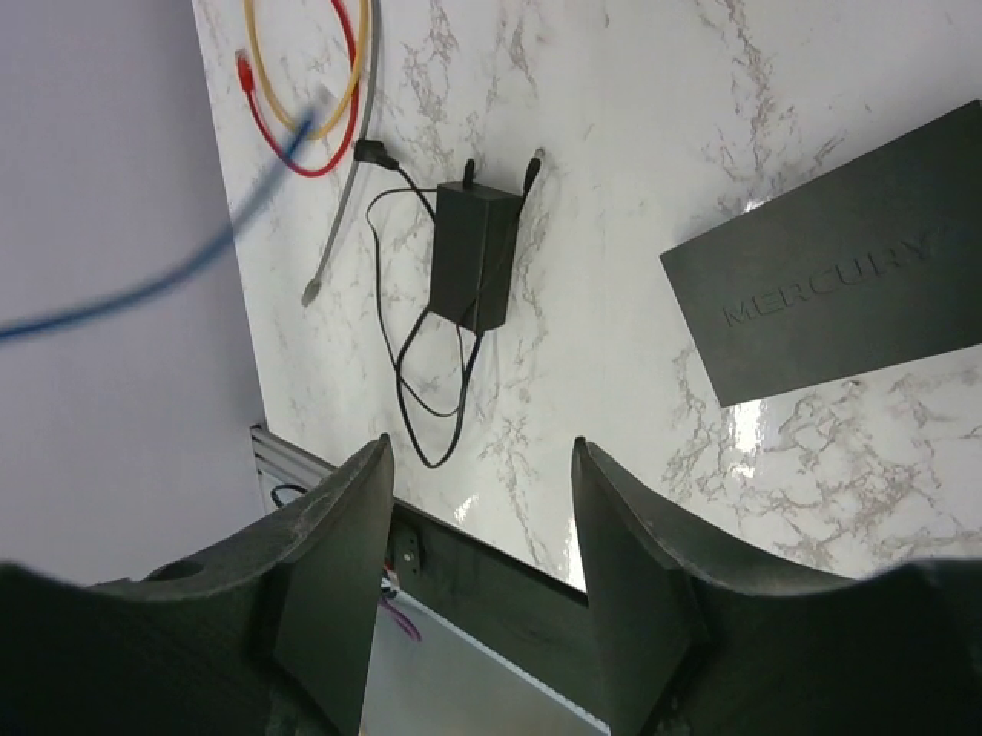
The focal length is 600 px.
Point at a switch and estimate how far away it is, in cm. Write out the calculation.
Position in the image: (837, 261)
Edge pixels: (819, 177), (895, 363)
Span in pixels = sqrt((895 - 819)^2 + (363 - 177)^2) = 201 px
Actual span: about 9.8 cm
Depth = focal length * actual span / span in pixels = 600 * 9.8 / 201 = 29.3 cm
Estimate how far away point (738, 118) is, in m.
0.331
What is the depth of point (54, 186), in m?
0.703
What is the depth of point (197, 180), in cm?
81.8
